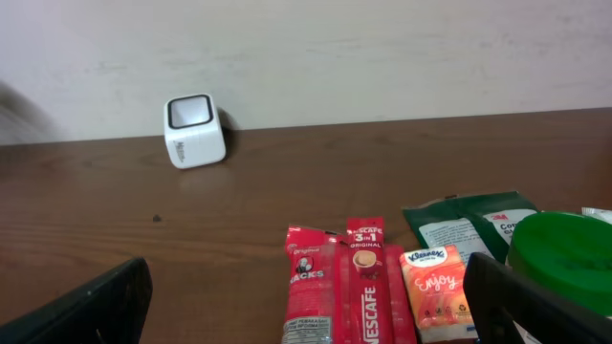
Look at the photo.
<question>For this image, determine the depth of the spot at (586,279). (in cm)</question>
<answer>17.8 cm</answer>
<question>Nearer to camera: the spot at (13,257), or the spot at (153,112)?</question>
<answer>The spot at (13,257)</answer>
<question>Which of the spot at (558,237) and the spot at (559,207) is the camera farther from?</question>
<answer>The spot at (559,207)</answer>
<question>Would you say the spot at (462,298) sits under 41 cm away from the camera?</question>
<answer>Yes</answer>
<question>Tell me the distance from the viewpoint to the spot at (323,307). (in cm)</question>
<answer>23.3 cm</answer>
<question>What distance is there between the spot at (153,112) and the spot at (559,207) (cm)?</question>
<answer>67.6 cm</answer>
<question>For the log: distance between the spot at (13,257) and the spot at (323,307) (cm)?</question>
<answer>38.5 cm</answer>
